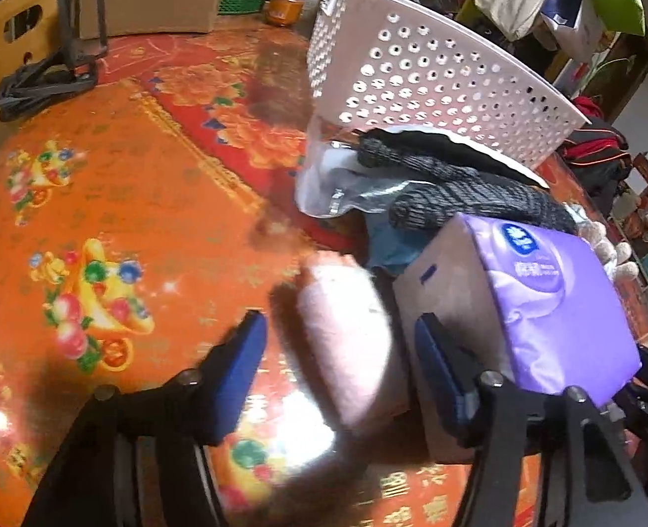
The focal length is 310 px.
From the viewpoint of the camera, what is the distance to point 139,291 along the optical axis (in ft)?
0.420

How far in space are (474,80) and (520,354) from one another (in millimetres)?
212

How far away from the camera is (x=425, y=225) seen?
131 mm

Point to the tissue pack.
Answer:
(537, 307)

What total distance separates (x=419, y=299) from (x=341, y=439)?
71mm

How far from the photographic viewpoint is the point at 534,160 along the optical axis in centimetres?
27.4

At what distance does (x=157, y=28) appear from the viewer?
0.277m

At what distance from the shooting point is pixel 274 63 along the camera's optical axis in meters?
0.302

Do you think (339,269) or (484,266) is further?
(339,269)

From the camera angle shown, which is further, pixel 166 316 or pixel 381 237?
pixel 381 237

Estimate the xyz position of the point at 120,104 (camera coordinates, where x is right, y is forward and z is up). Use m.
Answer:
(-0.179, 0.192, 0.131)

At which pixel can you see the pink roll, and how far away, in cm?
(348, 347), 11.4 cm

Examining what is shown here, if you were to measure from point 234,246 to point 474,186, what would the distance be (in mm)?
130

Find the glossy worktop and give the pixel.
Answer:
(298,426)

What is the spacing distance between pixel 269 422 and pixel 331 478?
0.037 metres

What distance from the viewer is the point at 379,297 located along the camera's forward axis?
0.427 ft

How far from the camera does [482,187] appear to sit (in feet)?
0.456

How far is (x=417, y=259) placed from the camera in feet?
0.412

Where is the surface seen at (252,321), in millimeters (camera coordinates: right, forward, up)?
(-25, 105, -21)

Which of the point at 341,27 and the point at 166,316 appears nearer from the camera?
the point at 166,316
